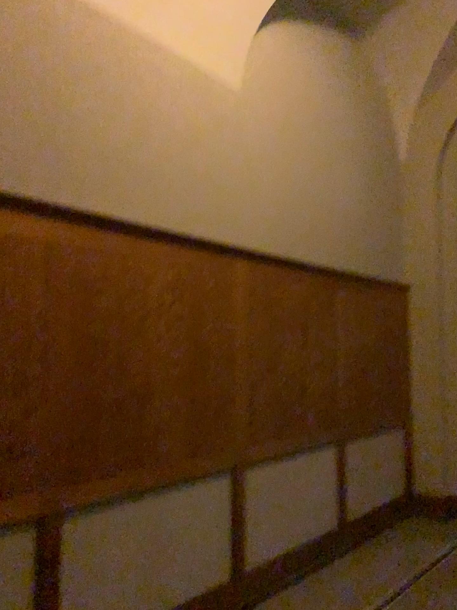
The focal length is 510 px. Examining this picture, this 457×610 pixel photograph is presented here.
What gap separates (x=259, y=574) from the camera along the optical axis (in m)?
3.21

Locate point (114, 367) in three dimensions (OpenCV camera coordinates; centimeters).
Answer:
(-56, 34, 250)

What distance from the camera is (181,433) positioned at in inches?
111

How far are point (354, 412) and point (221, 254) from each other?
1958 mm

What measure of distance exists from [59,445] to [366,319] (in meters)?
2.95

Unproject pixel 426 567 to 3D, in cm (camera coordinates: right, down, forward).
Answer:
(139, 188, 356)

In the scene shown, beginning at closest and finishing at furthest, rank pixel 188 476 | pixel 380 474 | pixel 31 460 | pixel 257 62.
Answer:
pixel 31 460 → pixel 188 476 → pixel 257 62 → pixel 380 474

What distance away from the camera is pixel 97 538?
2.41 metres

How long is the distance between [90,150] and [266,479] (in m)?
2.31

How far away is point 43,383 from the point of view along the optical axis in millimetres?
2223

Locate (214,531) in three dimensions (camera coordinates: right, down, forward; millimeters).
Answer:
(-78, 1368, 2990)

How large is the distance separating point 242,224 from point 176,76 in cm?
97

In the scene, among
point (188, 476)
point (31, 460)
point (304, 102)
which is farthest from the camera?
point (304, 102)

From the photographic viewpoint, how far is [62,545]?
89.1 inches

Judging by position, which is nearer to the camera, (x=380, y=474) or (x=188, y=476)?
(x=188, y=476)

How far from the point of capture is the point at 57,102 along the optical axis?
2.37 meters

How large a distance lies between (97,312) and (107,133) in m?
0.91

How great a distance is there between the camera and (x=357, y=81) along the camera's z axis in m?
4.64

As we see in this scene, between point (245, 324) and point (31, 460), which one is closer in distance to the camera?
point (31, 460)

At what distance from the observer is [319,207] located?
4012 mm

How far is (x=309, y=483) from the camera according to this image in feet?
12.3

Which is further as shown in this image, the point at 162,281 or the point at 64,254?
the point at 162,281

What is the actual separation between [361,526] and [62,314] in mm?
3231
